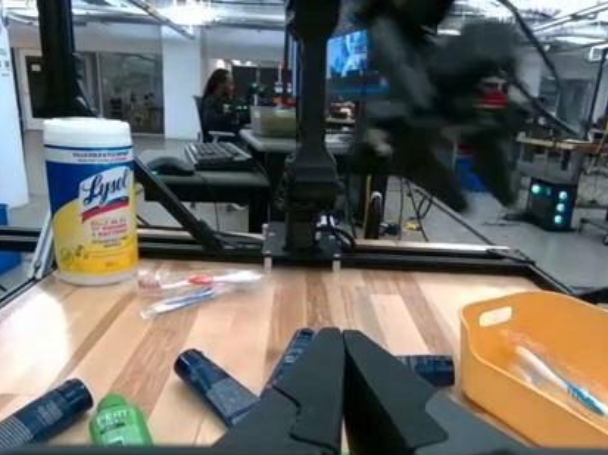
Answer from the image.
Was the camera aimed too far right to have the dark navy tube at (36,424) centred?
A. no
B. yes
B.
Would turning the camera left reduce the error in centring the dark navy tube at (36,424)?
A. yes
B. no
A.
To push the green bottle at (117,426) toward the gripper, which side of it should your hand go on, right or left, as seen from the camera?
A. right
B. left
B.
